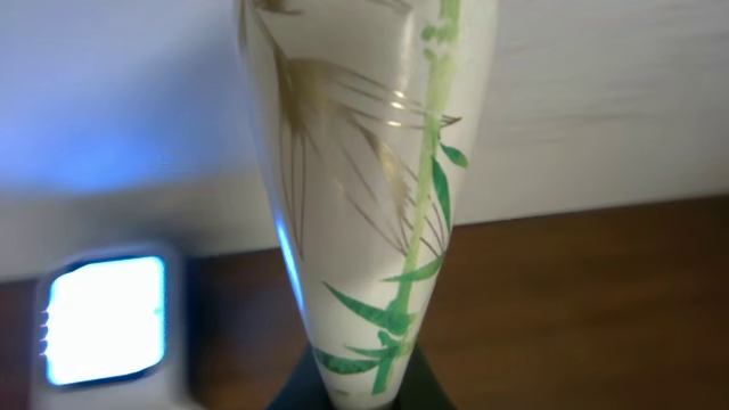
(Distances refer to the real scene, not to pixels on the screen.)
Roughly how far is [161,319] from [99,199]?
106mm

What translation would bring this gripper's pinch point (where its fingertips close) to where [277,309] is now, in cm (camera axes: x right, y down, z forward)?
(-7.4, 5.8, 23.1)

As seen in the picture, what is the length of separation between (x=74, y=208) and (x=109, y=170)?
64 mm

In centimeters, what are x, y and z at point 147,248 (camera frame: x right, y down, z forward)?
(-15.4, 3.3, 26.4)

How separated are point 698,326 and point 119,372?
0.446 m

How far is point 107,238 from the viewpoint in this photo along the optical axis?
0.322 m

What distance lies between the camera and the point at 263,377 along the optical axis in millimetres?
295

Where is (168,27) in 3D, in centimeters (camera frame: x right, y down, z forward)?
(-9.3, -8.5, 17.6)

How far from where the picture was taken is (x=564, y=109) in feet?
0.820

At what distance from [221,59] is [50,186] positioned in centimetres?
17.3

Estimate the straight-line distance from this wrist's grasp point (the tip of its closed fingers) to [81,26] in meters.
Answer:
0.193

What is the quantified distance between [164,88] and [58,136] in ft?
0.267

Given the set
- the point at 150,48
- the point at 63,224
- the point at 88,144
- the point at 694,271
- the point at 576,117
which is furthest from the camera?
the point at 694,271

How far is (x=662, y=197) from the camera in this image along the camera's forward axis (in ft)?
1.207

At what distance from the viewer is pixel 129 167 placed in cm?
25.3

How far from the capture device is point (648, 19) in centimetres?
20.0

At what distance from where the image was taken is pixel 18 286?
0.347 metres

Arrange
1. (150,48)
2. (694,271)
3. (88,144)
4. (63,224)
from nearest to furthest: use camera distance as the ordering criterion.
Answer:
(150,48) → (88,144) → (63,224) → (694,271)

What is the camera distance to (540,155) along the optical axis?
28.9 centimetres

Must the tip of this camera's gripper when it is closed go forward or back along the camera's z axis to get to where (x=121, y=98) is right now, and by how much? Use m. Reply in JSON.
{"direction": "forward", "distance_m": 0.112}

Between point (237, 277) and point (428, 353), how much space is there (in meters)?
0.184

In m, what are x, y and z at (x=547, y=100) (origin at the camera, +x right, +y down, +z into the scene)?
(0.122, -0.068, 0.241)

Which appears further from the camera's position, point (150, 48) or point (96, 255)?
point (96, 255)

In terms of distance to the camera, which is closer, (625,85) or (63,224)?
(625,85)

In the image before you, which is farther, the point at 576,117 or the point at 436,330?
the point at 436,330

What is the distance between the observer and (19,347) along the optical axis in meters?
0.315

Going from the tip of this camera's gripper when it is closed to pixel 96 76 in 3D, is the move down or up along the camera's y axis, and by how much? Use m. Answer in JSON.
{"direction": "up", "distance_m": 0.102}
